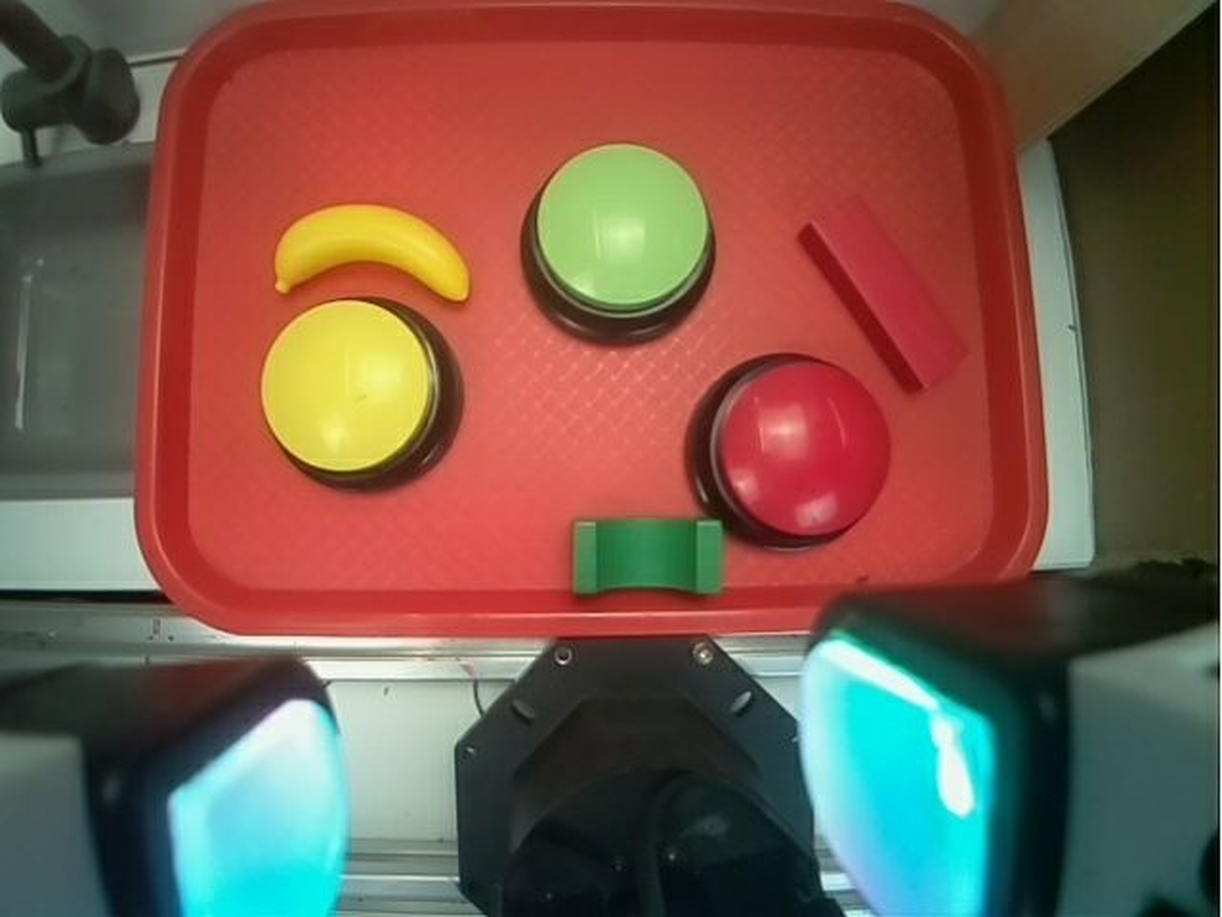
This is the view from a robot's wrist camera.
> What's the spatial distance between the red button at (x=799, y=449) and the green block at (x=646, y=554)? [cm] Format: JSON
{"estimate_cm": 8}
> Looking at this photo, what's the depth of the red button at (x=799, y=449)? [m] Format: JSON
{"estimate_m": 0.25}
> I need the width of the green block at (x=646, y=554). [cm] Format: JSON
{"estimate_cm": 3}
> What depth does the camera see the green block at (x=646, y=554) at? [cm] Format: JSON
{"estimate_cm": 27}
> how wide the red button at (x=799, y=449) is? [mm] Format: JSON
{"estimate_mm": 74}
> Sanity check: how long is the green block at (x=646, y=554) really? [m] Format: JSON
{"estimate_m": 0.06}
